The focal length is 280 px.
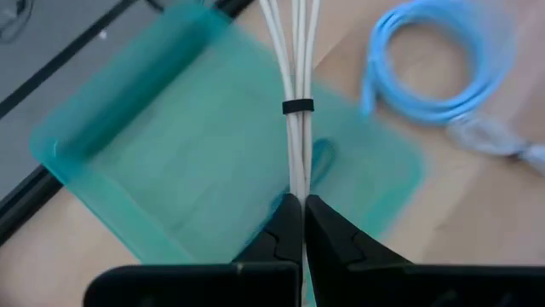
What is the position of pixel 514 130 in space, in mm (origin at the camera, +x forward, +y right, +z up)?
(270, 238, 26)

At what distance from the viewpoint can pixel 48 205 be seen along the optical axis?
27.2 cm

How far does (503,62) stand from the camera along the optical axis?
0.958ft

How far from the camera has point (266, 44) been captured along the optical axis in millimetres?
312

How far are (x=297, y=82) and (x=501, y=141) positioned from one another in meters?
0.264

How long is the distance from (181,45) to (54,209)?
8.47 inches

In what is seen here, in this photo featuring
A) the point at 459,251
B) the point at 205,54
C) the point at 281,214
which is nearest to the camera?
the point at 281,214

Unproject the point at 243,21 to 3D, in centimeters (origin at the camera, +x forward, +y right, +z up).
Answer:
(32.2, -3.6, 15.8)

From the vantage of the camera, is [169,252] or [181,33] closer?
[169,252]

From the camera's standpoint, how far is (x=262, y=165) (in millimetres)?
273

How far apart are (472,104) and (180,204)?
0.297 metres

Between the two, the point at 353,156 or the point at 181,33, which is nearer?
the point at 353,156

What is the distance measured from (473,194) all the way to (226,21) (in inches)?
12.40

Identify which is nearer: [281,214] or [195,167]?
[281,214]

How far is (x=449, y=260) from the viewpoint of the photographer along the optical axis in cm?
24.0

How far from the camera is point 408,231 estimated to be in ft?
0.817

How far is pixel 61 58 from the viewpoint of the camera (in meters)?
1.517

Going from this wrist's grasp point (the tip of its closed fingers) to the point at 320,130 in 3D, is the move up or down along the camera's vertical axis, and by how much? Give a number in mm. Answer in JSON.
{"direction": "up", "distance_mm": 45}

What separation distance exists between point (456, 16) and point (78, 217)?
1.428 ft

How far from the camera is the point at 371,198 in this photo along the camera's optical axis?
10.17 inches

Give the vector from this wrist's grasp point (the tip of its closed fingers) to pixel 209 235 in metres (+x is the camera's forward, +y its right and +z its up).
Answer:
(0.147, -0.070, -0.055)

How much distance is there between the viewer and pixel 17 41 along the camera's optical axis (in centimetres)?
156.0

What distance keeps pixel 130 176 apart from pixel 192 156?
0.210 feet

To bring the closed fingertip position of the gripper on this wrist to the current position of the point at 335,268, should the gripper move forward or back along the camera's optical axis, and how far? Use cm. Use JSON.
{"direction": "back", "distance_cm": 4.5}

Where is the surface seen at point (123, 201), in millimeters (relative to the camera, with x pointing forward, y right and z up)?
(268, -147, -44)

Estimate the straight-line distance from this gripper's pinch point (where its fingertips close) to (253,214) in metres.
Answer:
0.158

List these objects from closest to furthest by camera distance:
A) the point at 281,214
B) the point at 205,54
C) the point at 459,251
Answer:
the point at 281,214
the point at 459,251
the point at 205,54
